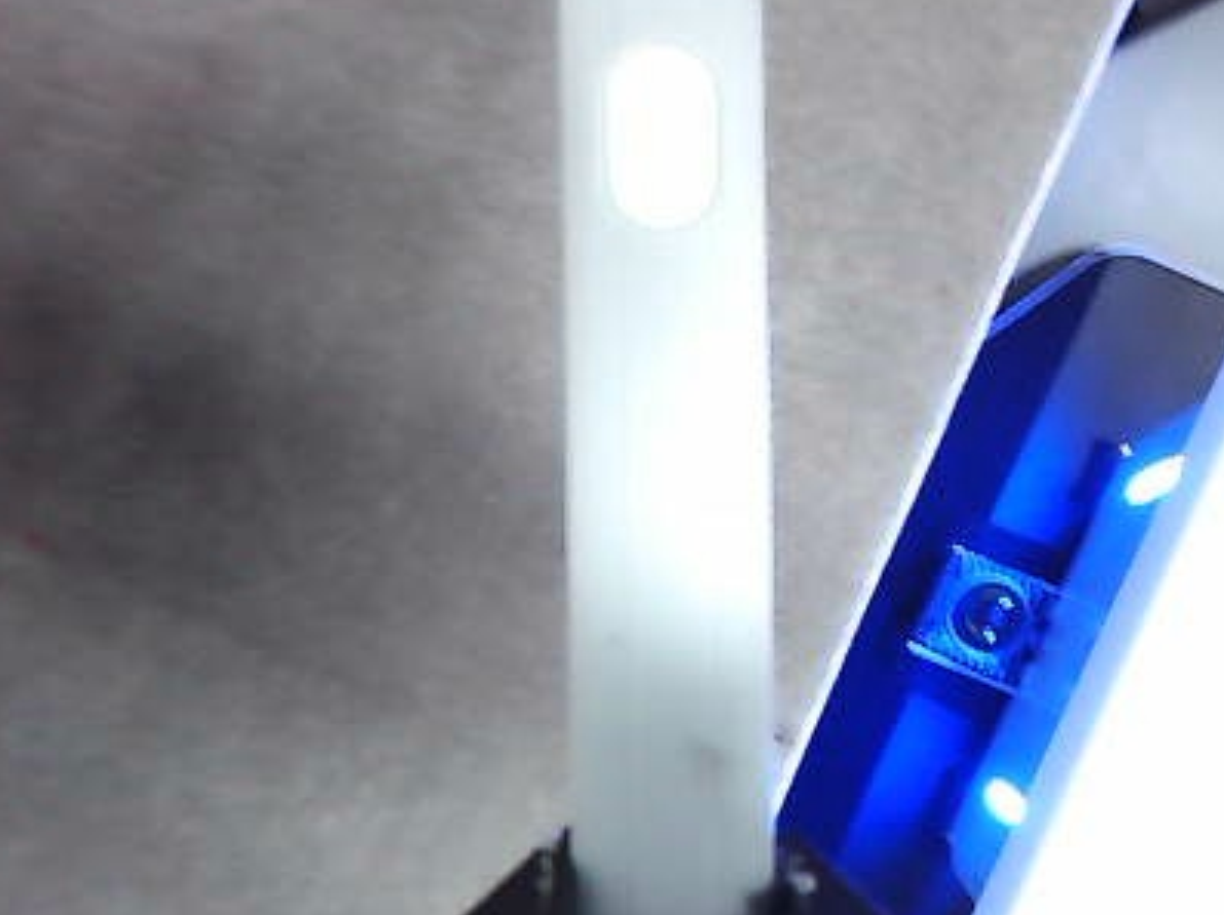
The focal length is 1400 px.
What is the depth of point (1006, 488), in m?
0.898
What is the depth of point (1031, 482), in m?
0.898
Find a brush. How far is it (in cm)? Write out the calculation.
Location: (664, 475)
Edges: (568, 601), (772, 599)
Size in the image = √((772 - 568)² + (601 - 599)²) = 204 px
Actual size ≈ 1.7 cm
Distance from the camera = focal length · actual size / size in the image = 1400 · 1.7 / 204 = 11.7 cm
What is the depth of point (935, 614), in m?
0.876
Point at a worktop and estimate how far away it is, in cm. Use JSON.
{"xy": [127, 475], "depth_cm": 26.4}
